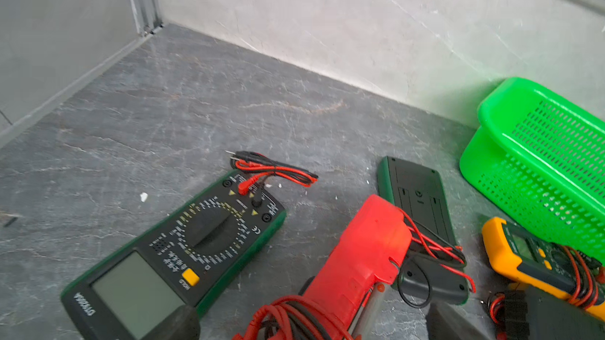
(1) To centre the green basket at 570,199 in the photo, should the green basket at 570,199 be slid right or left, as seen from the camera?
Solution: left
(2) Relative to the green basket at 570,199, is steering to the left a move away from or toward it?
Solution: away from
